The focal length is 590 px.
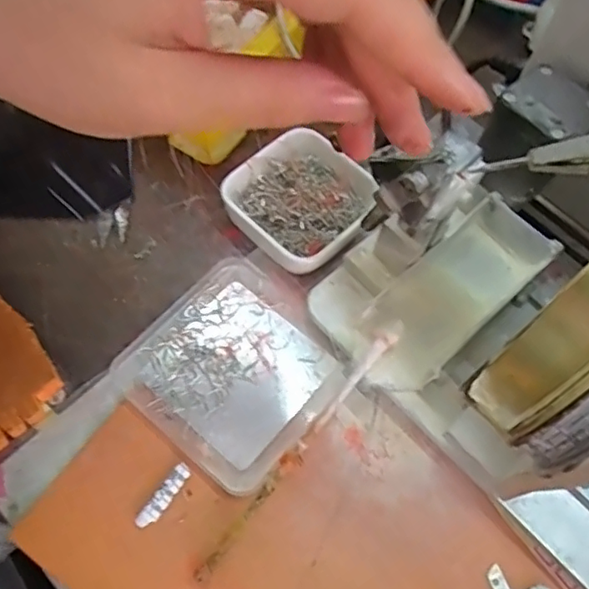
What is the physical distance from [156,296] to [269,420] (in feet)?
0.337

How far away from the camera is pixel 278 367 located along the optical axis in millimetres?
347

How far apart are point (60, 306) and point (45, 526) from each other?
0.422 feet

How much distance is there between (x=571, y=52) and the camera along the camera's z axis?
0.312 m

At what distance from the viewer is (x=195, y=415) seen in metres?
0.330

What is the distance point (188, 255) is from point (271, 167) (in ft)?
0.267

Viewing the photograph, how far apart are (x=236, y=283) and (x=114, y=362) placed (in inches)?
3.43

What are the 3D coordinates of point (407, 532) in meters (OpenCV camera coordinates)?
(0.060, 0.126, 0.313)

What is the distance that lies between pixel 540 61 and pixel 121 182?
0.244 meters

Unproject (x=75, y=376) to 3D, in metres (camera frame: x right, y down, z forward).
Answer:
(-0.127, 0.048, 0.343)

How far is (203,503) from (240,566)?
0.122ft

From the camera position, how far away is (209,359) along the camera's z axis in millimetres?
346

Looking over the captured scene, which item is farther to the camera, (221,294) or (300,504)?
(221,294)

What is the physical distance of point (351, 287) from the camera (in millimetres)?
351

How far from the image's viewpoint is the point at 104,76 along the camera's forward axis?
0.148 meters

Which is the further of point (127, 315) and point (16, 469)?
point (127, 315)

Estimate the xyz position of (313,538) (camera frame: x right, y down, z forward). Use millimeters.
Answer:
(10, 127, 307)

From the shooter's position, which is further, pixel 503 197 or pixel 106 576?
pixel 503 197

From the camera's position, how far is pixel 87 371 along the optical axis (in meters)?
0.343

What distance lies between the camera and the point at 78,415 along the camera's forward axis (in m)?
0.333

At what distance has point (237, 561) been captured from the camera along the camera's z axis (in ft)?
0.975

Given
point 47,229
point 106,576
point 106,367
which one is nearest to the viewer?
point 106,576

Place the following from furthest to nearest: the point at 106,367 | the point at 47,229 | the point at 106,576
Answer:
1. the point at 47,229
2. the point at 106,367
3. the point at 106,576
